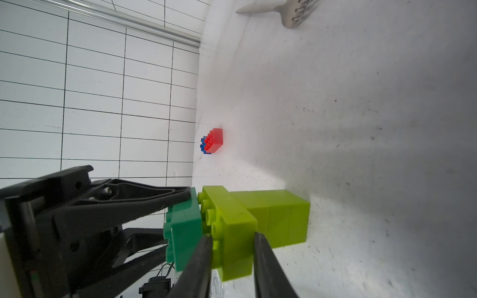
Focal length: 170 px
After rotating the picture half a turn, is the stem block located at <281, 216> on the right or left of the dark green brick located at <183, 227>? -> left
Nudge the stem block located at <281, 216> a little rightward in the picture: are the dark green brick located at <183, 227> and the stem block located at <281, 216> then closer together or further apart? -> further apart
